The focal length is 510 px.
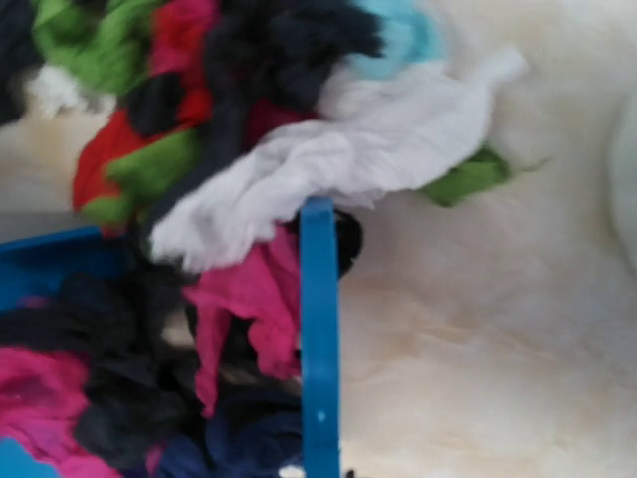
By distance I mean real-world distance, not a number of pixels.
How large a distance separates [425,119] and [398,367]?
99 millimetres

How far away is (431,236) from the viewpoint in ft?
0.667

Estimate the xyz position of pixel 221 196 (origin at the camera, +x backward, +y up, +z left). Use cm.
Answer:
(-14.4, 1.2, 2.6)

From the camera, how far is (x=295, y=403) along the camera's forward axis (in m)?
0.172

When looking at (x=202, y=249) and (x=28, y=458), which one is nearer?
(x=202, y=249)

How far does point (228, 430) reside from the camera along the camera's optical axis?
166 millimetres

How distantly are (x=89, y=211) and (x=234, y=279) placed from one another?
0.067 m

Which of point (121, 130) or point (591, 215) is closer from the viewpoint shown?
point (121, 130)

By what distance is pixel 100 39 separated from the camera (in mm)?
167

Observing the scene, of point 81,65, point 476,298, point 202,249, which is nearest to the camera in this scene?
point 202,249

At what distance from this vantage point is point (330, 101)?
0.184 metres

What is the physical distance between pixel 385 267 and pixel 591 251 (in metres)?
0.101

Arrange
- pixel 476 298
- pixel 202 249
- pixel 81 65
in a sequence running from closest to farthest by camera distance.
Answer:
pixel 202 249
pixel 81 65
pixel 476 298

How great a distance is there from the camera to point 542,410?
0.212 m

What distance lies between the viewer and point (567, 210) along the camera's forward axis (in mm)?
214

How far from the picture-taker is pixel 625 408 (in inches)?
8.67

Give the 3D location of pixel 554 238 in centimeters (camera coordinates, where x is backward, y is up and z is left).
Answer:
(-21.3, 0.0, -10.7)

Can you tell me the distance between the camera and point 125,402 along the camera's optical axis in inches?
6.33

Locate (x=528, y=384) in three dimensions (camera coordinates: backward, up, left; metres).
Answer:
(-0.211, -0.065, -0.095)

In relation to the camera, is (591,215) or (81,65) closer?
(81,65)

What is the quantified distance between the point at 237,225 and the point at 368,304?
7.8 centimetres

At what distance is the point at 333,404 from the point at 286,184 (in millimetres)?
64

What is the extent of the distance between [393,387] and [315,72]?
12.7cm
